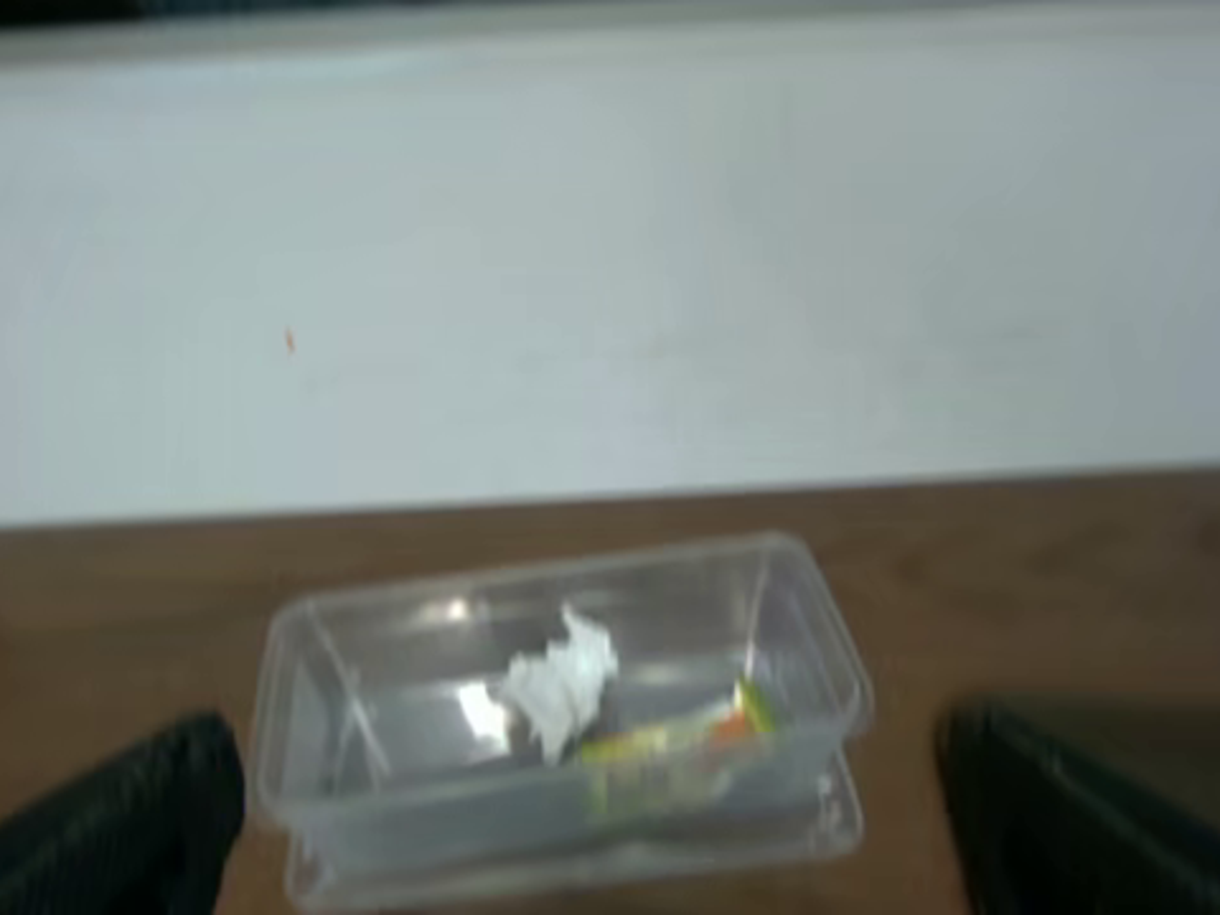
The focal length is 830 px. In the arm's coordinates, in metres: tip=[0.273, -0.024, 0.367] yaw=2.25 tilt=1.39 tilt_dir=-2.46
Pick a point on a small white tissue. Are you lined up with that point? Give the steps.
Small white tissue: pixel (557, 682)
Where the gripper would land if lowered vertically: below the image
Offset right in the image ≈ -0.023 m
Offset up in the image ≈ 0.272 m
Image right, in the arm's axes = (cos(yaw), sin(yaw)) = (cos(2.25), sin(2.25)) = (-0.628, 0.778)
Image up, in the arm's axes = (-sin(yaw), cos(yaw)) = (-0.778, -0.628)
Move = offset right × image right + offset up × image up = -0.023 × (-0.628, 0.778) + 0.272 × (-0.778, -0.628) = (-0.197, -0.189) m
Goal = tip + move = (0.273, -0.024) + (-0.197, -0.189) = (0.076, -0.213) m
Length of the move = √((-0.197)² + (-0.189)²) = 0.273 m
Lined up (within 0.02 m)? 0.273 ≥ 0.02, so no
